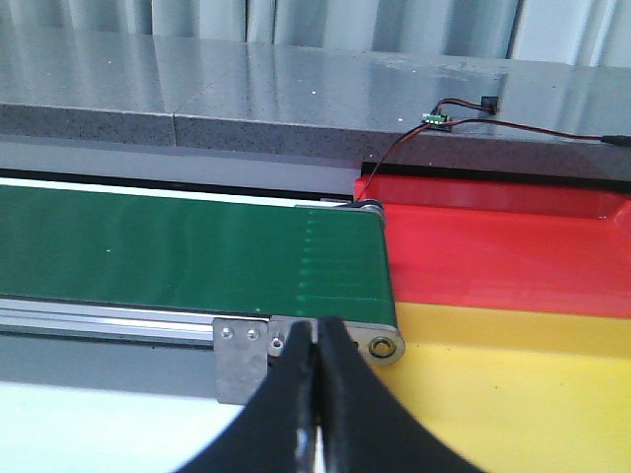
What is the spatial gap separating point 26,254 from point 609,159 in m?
0.57

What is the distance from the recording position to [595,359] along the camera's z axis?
1.200ft

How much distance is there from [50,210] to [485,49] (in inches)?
39.92

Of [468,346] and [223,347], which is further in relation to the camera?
[468,346]

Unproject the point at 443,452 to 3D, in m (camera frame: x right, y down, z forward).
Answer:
(0.017, 0.030, 0.064)

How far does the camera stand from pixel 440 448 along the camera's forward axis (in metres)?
0.07

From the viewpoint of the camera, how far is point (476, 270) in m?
0.47

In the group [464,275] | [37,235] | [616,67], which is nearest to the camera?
[37,235]

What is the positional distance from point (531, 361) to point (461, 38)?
92.5 centimetres

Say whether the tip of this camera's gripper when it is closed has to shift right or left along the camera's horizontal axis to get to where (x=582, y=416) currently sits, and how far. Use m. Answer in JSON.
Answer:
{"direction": "right", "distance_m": 0.172}

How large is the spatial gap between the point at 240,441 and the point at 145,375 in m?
0.30

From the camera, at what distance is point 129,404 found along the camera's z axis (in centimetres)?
31.3

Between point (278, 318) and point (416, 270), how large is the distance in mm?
211

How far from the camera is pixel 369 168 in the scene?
581mm

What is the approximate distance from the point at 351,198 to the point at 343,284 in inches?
11.58

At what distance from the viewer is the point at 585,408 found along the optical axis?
1.062 feet

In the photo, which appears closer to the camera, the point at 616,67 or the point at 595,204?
the point at 595,204

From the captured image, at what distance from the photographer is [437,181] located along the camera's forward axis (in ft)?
1.89

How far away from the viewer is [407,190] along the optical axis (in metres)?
0.58

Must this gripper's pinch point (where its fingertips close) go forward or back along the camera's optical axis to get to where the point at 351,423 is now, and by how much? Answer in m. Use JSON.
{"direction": "back", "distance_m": 0.044}

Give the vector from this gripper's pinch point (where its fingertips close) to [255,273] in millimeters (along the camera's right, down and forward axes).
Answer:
(-41, 1, 212)

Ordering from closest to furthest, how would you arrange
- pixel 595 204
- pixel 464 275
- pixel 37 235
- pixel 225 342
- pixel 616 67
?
pixel 225 342
pixel 37 235
pixel 464 275
pixel 595 204
pixel 616 67

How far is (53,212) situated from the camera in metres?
0.39

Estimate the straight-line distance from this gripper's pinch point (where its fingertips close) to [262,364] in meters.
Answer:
0.19

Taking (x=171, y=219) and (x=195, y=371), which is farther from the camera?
(x=171, y=219)

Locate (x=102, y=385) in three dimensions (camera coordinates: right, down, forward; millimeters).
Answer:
(-140, 107, 325)

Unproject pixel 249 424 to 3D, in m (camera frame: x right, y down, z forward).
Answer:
(-0.009, 0.030, 0.072)
